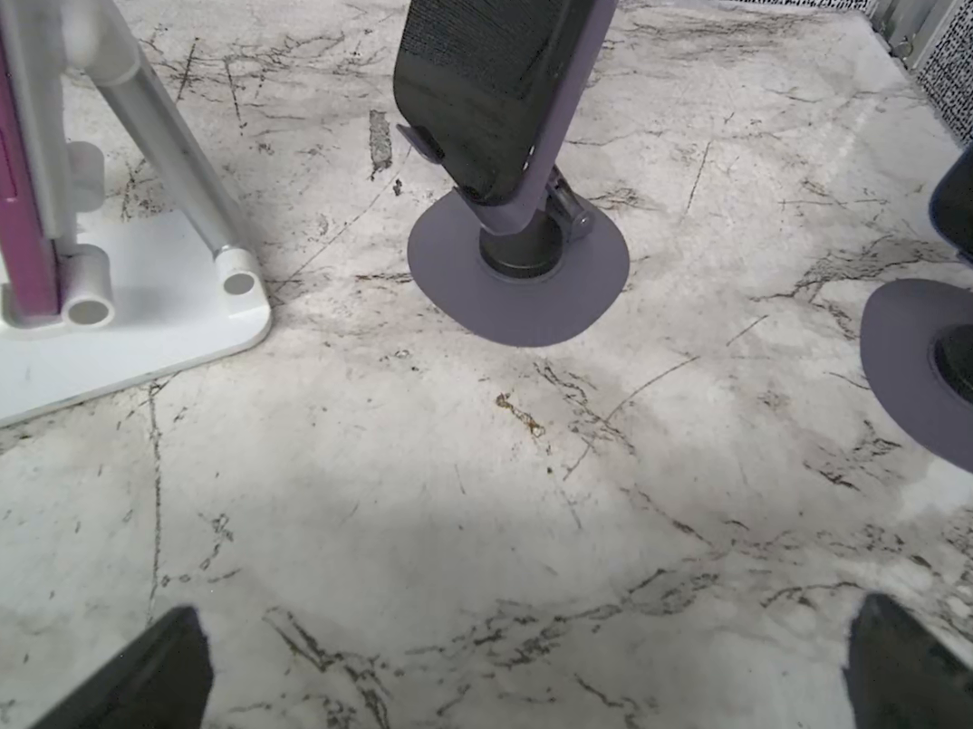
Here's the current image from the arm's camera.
Operator: If you stood in front of the camera looking at it, would the white stand at column 161, row 282 be on your left?
Robot: no
Operator: If air were blown at the white stand at column 161, row 282 from the outside inward toward the photo's middle, which way would the white stand at column 161, row 282 be pushed, right or left?
Robot: right
